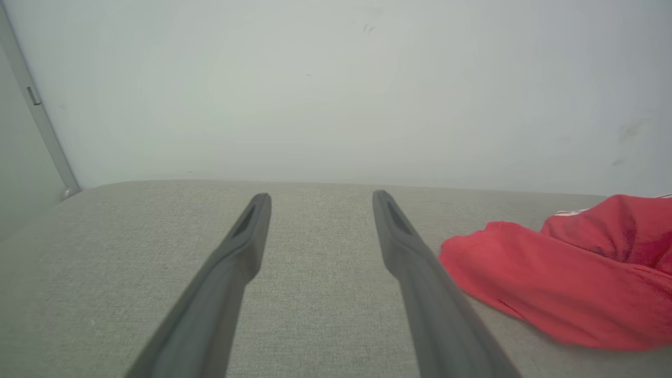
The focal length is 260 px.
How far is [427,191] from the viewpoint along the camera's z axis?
452 mm

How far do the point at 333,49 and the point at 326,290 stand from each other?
0.44 meters

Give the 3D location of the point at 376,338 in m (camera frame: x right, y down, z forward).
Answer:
(0.034, 0.129, 0.211)

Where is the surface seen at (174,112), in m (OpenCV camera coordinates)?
(-0.333, -0.144, 0.532)

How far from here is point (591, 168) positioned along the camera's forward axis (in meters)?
0.67

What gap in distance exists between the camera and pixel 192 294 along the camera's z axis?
0.06m

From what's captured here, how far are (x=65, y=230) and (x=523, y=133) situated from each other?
2.831 ft

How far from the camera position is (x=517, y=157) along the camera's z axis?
638 millimetres

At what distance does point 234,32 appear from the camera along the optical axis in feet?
1.55

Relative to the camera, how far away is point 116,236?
0.30 meters

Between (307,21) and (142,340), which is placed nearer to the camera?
(142,340)

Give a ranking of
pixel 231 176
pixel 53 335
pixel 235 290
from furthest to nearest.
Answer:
1. pixel 231 176
2. pixel 53 335
3. pixel 235 290

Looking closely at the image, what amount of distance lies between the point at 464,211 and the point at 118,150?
2.333ft

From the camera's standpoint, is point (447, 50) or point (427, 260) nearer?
point (427, 260)

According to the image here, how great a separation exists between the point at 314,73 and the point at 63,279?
0.47 m

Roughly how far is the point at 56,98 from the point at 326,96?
556 mm

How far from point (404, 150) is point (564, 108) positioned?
1.283 feet

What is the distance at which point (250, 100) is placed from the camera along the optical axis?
0.53m

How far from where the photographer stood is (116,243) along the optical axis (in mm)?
288

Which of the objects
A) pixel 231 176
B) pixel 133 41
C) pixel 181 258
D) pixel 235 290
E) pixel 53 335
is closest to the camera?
pixel 235 290

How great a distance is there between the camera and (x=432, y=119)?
575 millimetres

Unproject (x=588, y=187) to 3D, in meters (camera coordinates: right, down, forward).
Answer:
(0.722, 0.018, 0.703)
